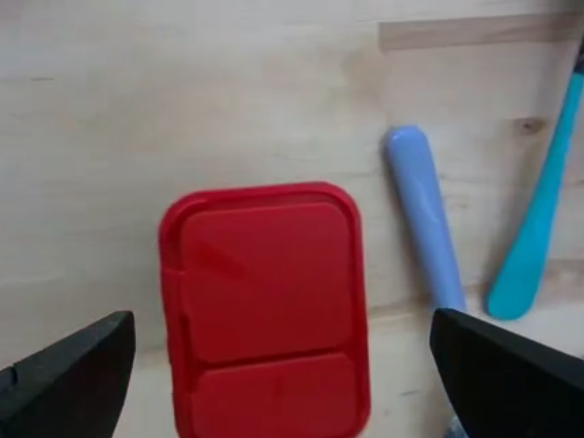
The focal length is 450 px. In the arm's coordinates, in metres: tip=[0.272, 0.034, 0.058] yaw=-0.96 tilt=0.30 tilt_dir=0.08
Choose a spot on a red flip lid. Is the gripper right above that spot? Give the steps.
Red flip lid: at (265, 322)
Going straight down, the gripper lands at: (285, 328)
Offset right in the picture ~ -0.006 m
Offset up in the picture ~ 0.003 m
Picture right, in the arm's axes = (cos(yaw), sin(yaw)) = (cos(-0.96), sin(-0.96)) = (0.574, -0.819)
Picture up, in the arm's axes = (-sin(yaw), cos(yaw)) = (0.819, 0.574)
Move = offset right * picture right + offset up * picture up = -0.006 * (0.574, -0.819) + 0.003 * (0.819, 0.574) = (-0.001, 0.007) m
Target = tip + move = (0.272, 0.034) + (-0.001, 0.007) = (0.271, 0.041) m
Distance to move = sqrt((-0.001)**2 + 0.007**2) = 0.007 m
Lined up (within 0.02 m)? 0.007 < 0.02, so yes
